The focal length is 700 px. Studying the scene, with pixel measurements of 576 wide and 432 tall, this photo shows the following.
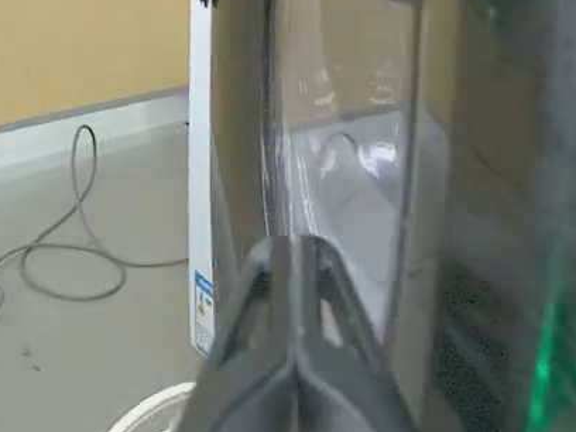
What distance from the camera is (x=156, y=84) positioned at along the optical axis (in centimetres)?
127.8

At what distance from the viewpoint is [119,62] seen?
1.205 m

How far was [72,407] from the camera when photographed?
0.746 meters

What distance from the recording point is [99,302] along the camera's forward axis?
0.892m

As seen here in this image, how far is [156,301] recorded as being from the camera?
2.966 feet

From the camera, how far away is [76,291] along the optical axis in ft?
2.981

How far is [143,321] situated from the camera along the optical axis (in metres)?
0.869
